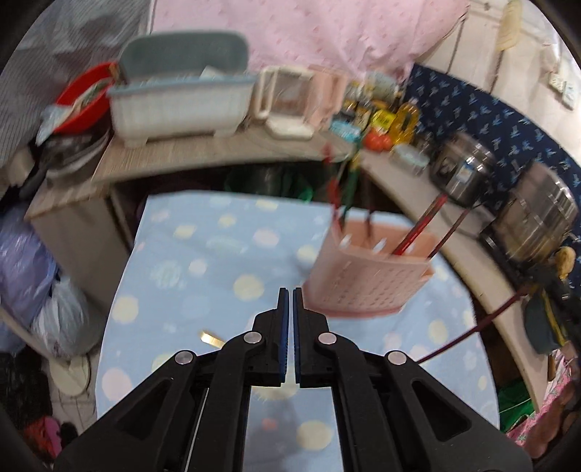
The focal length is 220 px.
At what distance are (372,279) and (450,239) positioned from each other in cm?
43.7

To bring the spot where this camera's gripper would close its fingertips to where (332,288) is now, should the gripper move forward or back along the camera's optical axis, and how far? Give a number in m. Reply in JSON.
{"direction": "forward", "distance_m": 0.153}

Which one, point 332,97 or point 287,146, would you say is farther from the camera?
point 332,97

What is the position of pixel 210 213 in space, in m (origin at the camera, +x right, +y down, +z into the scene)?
(-0.167, -0.046, 0.440)

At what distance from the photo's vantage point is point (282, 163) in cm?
77.5

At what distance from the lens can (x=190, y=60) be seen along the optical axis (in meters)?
0.51

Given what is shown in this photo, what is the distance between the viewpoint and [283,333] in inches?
3.37

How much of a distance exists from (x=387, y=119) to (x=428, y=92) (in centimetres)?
38.9

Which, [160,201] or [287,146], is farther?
[287,146]

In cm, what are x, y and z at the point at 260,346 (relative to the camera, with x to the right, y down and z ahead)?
(-1.1, 4.0, 7.4)

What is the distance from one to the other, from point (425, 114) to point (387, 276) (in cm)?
119.1

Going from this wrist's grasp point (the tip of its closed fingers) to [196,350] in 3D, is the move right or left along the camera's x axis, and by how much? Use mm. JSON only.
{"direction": "left", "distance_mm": 124}

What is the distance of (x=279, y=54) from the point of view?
2.141 feet

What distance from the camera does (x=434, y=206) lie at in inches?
10.84

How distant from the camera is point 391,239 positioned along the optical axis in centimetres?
30.8

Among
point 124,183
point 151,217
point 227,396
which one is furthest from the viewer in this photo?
point 124,183

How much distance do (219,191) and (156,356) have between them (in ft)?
2.08

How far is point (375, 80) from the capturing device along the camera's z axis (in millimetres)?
912

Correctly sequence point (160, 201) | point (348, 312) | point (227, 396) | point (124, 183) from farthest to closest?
point (124, 183), point (160, 201), point (348, 312), point (227, 396)

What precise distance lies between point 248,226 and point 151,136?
0.38 m

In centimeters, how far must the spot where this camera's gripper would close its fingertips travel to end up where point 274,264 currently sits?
25.6

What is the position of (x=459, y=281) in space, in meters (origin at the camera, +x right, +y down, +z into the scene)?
(0.442, 0.121, 0.455)

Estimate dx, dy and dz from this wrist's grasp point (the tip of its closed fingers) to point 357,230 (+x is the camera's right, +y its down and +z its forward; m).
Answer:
(0.090, -0.042, 0.161)

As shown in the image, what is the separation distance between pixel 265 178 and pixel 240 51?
45.5cm

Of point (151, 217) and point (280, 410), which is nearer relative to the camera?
point (280, 410)

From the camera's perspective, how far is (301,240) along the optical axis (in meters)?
0.44

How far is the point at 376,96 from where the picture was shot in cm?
97.2
